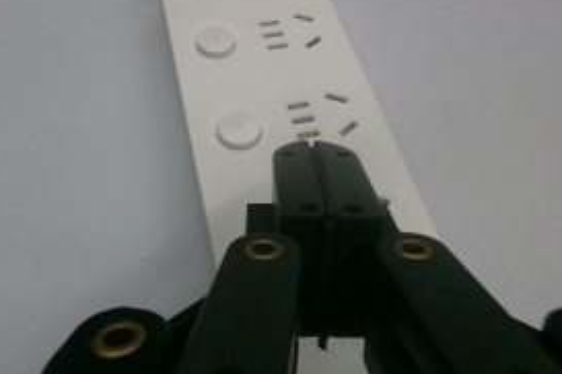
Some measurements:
- With the gripper opened to 1 inch, will the round button at (239, 130) fit between the fingers? (yes/no)
= Yes
- How far back from the lens is the round button at (239, 130), in inches? A rough figure will do. Leave out the unit.
= 6
- Depth estimate for the power strip, please. In inches, please. A rough figure will do. Leave out the unit.
= 6
